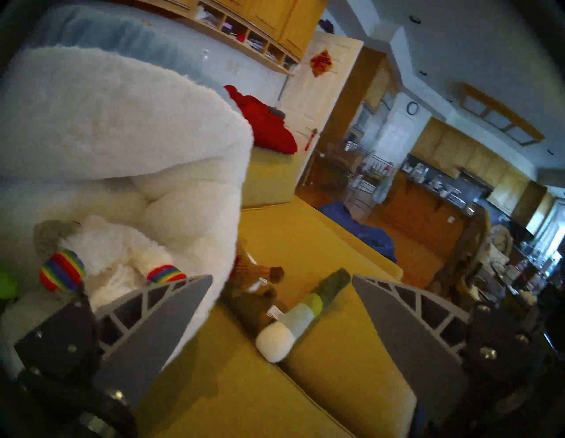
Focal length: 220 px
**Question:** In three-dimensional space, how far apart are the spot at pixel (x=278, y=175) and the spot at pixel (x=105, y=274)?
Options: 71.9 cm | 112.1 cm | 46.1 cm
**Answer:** 71.9 cm

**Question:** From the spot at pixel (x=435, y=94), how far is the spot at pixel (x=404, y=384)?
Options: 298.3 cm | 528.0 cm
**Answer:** 528.0 cm

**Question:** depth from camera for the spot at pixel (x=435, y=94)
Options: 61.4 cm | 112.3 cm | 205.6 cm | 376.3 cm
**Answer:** 376.3 cm

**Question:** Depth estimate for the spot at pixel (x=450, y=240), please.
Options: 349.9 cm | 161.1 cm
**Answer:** 349.9 cm

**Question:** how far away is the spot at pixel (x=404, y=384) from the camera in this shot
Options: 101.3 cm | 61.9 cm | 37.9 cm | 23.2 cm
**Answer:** 37.9 cm

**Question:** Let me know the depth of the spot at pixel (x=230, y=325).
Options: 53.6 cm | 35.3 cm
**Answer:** 35.3 cm

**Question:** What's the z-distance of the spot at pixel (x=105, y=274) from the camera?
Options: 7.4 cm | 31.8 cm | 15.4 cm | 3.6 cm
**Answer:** 15.4 cm

